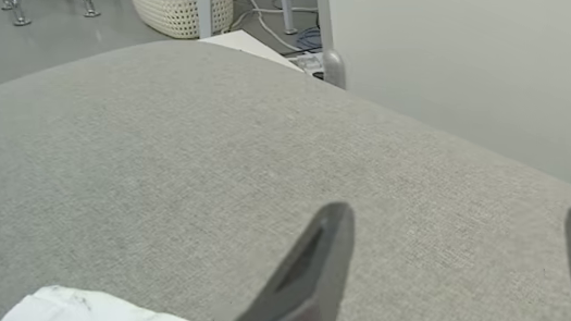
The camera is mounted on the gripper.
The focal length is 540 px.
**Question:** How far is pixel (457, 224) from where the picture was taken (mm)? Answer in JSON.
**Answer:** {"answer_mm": 319}

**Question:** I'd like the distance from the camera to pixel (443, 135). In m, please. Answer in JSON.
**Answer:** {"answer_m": 0.43}

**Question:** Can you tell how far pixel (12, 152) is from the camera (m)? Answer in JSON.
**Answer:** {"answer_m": 0.46}

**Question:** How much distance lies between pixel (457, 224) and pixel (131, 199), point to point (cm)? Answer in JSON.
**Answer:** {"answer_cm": 21}

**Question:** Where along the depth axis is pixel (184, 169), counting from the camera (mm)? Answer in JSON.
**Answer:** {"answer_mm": 406}

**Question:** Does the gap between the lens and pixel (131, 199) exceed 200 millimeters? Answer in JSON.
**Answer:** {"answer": true}

